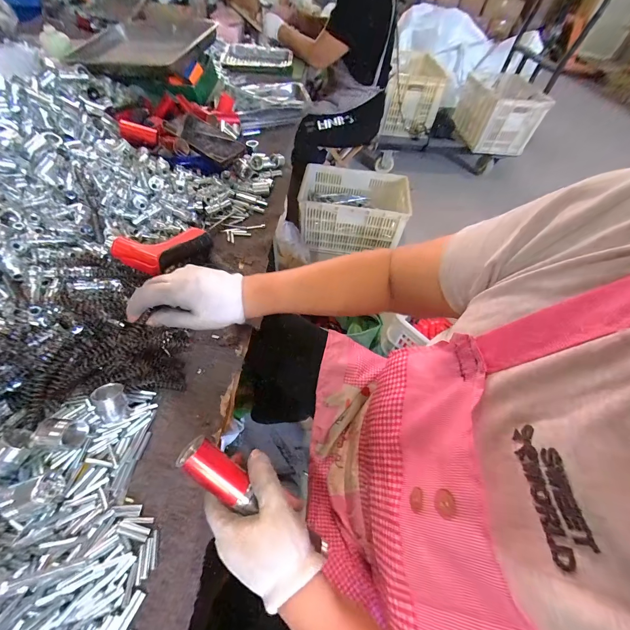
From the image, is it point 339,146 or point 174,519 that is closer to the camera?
point 174,519

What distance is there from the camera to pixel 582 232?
0.605 feet

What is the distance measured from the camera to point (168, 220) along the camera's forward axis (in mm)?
493

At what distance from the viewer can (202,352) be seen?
14.85 inches

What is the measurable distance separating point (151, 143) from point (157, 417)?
1.739 feet

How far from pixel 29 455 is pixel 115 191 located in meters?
0.391

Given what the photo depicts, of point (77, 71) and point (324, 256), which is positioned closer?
point (77, 71)

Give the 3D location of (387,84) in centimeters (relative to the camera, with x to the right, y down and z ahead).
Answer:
(34.1, -108.8, 132.8)

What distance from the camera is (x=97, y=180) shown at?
468 mm

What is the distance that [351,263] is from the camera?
37.6cm

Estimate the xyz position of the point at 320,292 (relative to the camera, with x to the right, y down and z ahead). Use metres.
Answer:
(0.008, -0.029, 0.369)

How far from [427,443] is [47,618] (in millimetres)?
327

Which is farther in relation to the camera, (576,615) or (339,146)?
(339,146)

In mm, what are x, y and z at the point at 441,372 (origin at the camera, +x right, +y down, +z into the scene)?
(109, 50, 243)

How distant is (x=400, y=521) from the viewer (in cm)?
21.9

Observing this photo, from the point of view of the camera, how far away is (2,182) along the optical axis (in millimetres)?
451

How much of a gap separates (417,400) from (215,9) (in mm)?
1992

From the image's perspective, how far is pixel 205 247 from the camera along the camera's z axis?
0.441 m

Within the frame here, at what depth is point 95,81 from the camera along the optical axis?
68.1 centimetres

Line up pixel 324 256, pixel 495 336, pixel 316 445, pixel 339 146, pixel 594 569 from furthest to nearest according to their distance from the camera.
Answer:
pixel 339 146 > pixel 324 256 > pixel 316 445 > pixel 495 336 > pixel 594 569

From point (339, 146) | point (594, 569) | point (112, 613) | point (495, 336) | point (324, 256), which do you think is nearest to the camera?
point (594, 569)

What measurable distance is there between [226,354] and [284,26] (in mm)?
1599

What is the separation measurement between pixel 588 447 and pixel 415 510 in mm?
118
